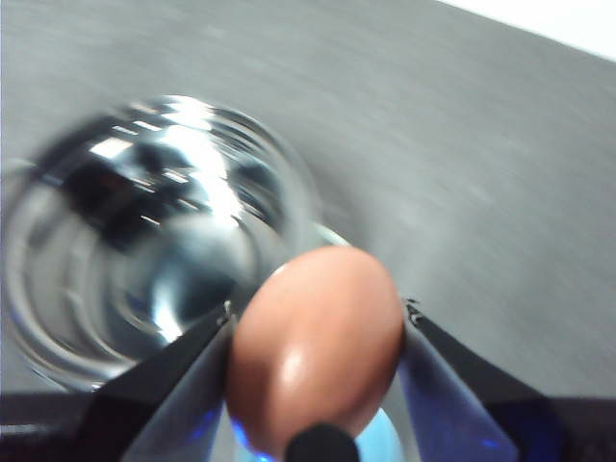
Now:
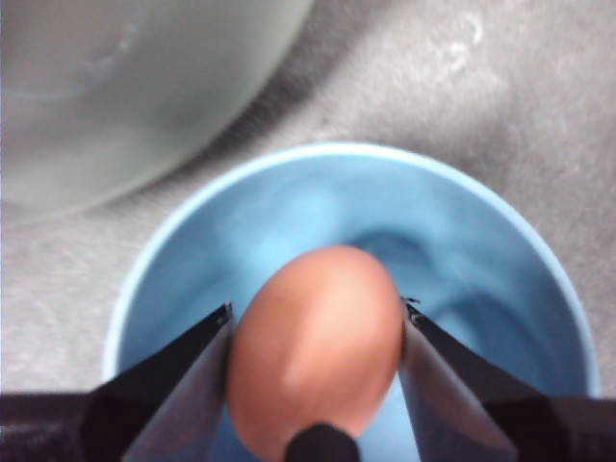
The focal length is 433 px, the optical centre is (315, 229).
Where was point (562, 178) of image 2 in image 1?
hidden
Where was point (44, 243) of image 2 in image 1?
hidden
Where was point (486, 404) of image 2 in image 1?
on the gripper
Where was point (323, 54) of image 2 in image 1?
hidden
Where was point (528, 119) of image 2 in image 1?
hidden
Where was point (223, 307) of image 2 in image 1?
on the gripper
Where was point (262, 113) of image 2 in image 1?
hidden
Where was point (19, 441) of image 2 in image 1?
on the gripper
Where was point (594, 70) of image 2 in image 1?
hidden
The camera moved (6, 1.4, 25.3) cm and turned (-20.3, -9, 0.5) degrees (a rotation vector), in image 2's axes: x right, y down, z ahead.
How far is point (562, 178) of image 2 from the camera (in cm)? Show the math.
In image 1: hidden, so can't triangulate
Estimated depth ≈ 15.6 cm
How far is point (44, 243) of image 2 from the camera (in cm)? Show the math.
In image 1: hidden, so can't triangulate
Estimated depth ≈ 18.1 cm
